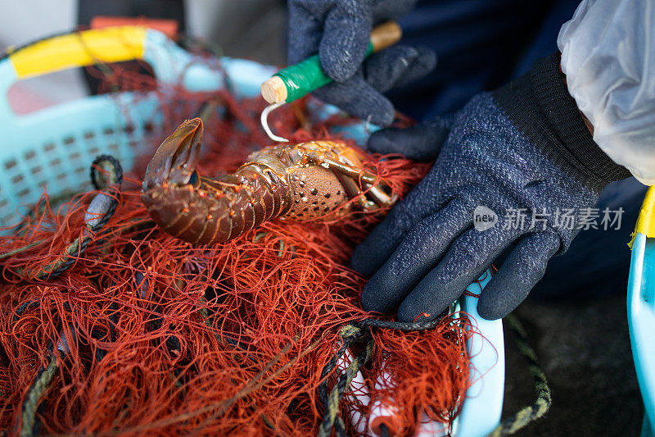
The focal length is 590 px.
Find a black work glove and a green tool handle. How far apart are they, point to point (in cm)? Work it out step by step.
Black work glove: at (491, 181), depth ≈ 42.4 cm
Green tool handle: at (315, 74), depth ≈ 44.2 cm
Offset across the image ≈ 15.0 cm
Depth offset = 44.2 − 42.4 = 1.8 cm
Straight-line distance = √(offset across the image² + depth offset²) = √(15.0² + 1.8²) = 15.1 cm
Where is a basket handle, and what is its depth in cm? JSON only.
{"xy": [79, 50], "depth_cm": 54.4}
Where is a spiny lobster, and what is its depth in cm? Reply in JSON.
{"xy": [254, 187], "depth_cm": 38.8}
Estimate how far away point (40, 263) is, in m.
0.433
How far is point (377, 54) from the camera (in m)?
0.502
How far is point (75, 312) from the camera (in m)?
0.414
